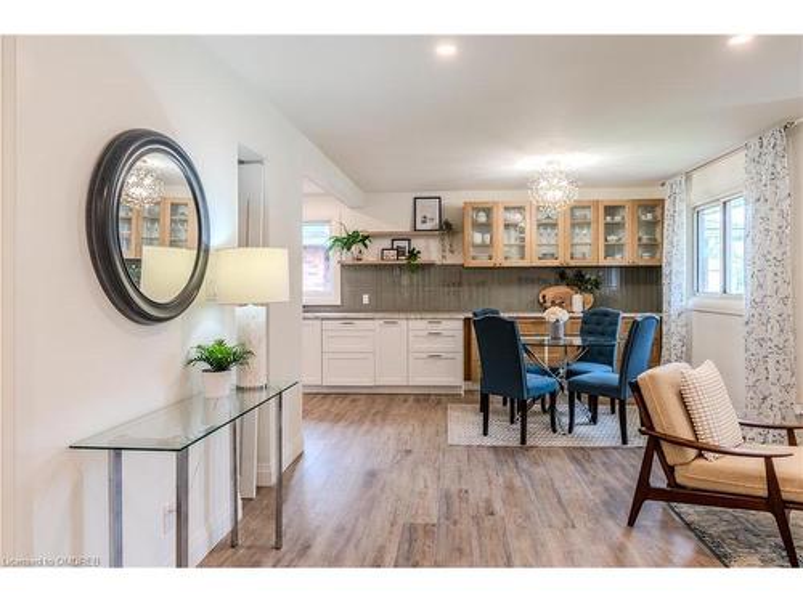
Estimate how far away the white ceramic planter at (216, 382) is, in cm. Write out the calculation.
Opposite edges: (201, 383), (232, 383)
Actual size ≈ 13.3 cm
Size in the image = 232 - 201 = 31 px
Focal length ≈ 540 px
Depth = focal length · actual size / size in the image = 540 · 13.3 / 31 = 231.7 cm
